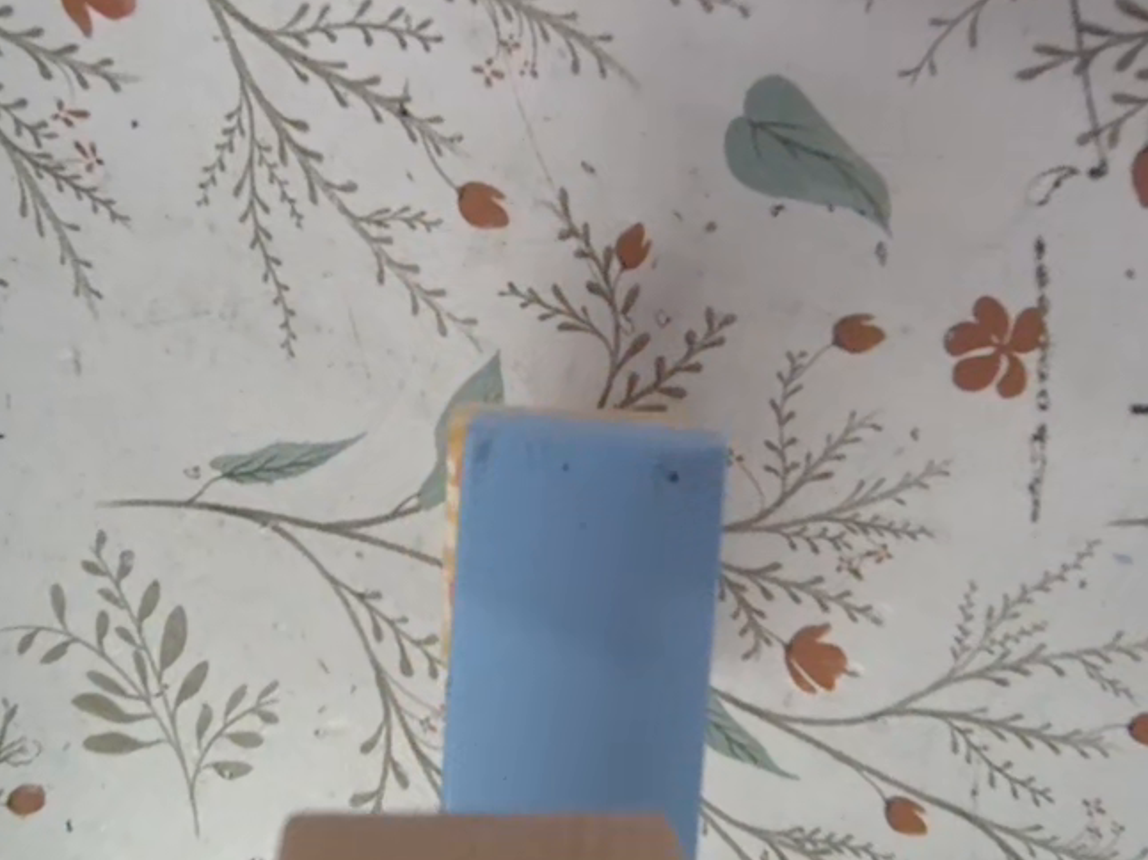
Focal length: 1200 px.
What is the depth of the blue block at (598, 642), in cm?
12.5
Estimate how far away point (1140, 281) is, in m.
0.20
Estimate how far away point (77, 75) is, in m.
0.22
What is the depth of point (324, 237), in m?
0.22
